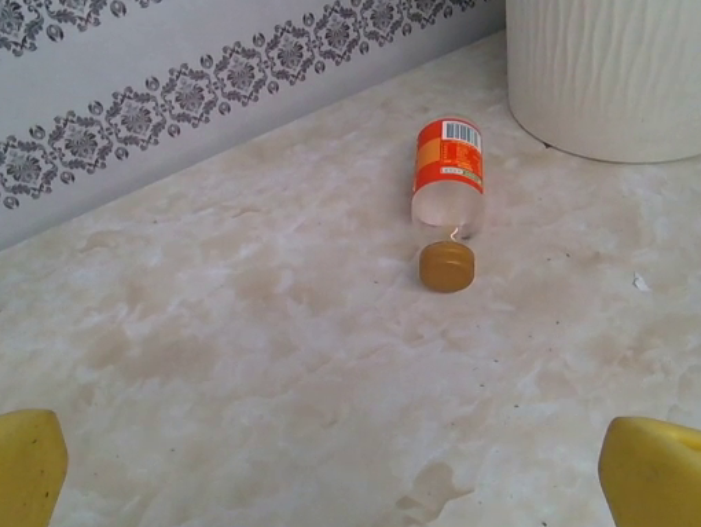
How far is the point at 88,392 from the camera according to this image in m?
0.410

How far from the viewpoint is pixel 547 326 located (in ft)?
1.266

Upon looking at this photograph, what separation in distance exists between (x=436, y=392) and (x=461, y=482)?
2.35 inches

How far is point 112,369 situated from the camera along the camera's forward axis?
42.2 centimetres

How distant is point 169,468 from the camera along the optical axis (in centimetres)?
35.9

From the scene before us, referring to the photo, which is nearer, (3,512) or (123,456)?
(3,512)

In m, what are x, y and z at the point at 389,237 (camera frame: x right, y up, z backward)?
(0.033, 0.023, -0.470)

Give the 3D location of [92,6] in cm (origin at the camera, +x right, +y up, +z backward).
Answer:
(-23.1, 23.0, -46.3)

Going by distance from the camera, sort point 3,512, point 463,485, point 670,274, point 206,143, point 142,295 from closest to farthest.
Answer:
point 3,512 → point 463,485 → point 670,274 → point 142,295 → point 206,143

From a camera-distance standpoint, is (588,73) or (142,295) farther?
(142,295)

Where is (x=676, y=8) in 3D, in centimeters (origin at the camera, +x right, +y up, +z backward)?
(22.3, 17.4, -37.0)

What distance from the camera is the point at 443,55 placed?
2.245 ft

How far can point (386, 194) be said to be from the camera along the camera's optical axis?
507 millimetres

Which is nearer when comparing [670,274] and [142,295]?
[670,274]

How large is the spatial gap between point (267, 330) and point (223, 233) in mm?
130

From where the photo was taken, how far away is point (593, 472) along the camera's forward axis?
0.318 m

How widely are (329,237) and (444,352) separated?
155mm

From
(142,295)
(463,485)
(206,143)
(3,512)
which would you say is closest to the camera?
(3,512)

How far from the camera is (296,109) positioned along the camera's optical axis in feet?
2.055

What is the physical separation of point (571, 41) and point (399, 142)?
18.8 cm

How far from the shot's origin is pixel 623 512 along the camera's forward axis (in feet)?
0.301

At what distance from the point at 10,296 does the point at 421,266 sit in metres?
0.387

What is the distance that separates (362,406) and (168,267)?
23.1 cm
